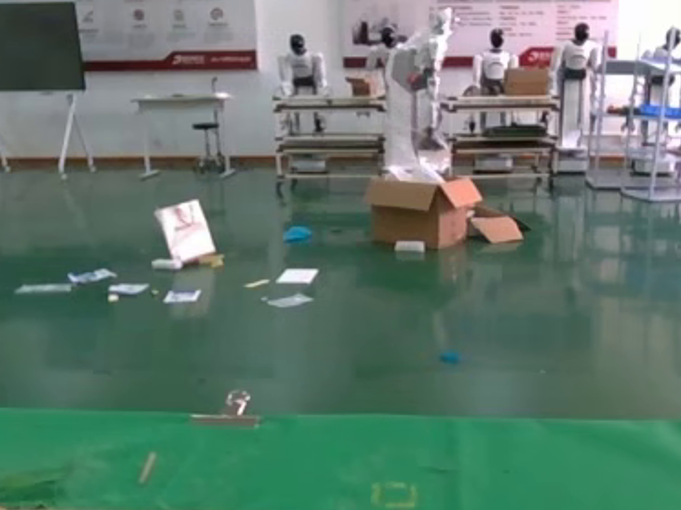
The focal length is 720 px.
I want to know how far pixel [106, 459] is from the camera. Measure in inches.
around 27.9 inches

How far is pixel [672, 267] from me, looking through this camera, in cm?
around 406.7 centimeters

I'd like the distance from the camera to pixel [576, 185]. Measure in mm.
around 6652 millimeters

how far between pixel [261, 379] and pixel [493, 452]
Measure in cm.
around 214.7 centimeters

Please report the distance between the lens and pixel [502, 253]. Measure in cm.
around 443.4 centimeters

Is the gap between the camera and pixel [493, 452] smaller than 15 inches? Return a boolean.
false

